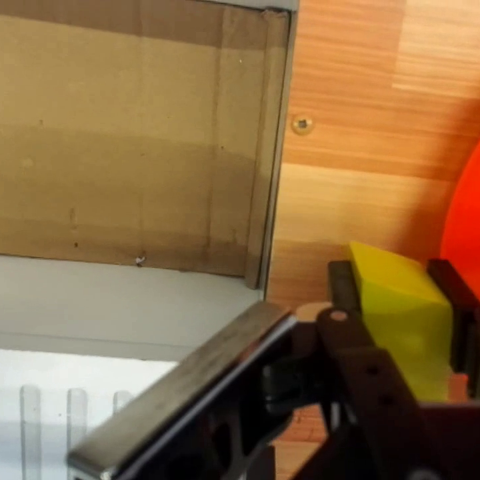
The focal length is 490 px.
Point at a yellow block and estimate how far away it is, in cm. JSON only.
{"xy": [407, 321], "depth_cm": 14.7}
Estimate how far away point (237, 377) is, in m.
0.102
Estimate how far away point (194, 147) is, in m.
0.267
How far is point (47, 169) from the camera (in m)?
0.267
